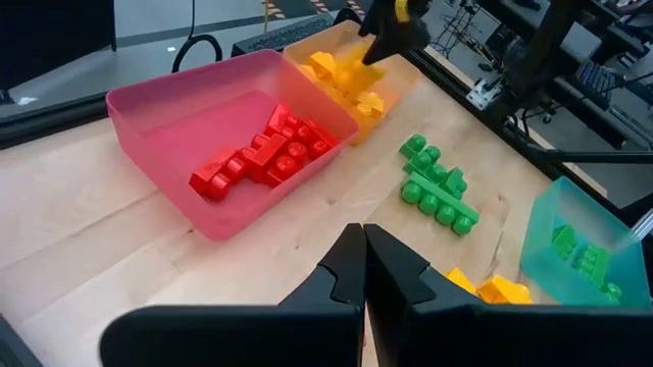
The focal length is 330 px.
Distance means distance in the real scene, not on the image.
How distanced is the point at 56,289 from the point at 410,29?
0.459 meters

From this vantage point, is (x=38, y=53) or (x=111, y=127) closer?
(x=111, y=127)

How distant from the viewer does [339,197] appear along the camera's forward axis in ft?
1.539

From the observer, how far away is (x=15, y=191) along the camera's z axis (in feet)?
1.006

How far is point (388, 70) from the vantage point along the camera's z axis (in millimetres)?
706

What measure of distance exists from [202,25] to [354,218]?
2097 mm

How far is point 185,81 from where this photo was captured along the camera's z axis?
40.9 cm

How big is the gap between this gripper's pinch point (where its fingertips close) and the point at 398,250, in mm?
27

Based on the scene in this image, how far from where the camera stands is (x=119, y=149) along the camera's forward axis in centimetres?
37.4

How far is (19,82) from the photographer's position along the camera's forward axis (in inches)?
51.29

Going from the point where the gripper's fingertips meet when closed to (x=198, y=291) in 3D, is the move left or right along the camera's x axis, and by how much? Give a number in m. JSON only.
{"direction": "left", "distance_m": 0.138}

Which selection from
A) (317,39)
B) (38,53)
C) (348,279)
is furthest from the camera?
(38,53)

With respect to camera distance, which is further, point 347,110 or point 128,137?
point 347,110

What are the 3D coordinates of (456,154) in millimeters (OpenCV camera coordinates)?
(257, -65, 667)

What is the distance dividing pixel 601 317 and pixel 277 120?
1.503 feet

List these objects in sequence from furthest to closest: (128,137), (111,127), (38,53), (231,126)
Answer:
(38,53)
(231,126)
(111,127)
(128,137)

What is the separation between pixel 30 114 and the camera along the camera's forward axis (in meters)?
0.335

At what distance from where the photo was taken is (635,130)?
40.96 inches

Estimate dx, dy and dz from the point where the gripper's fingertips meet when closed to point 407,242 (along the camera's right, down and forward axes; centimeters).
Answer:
(10.2, 6.1, 36.3)

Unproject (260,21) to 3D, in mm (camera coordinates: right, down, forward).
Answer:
(-496, -1189, 2372)

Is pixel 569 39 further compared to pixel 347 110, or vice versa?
pixel 569 39

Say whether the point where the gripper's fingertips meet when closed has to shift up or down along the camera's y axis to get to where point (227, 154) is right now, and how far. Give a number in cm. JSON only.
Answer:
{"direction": "up", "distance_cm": 5.7}

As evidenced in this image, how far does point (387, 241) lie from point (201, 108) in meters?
0.427

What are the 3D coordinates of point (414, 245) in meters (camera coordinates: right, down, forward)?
(0.123, 0.084, 0.474)

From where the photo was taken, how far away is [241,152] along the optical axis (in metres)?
0.405

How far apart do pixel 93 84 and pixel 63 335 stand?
1618mm
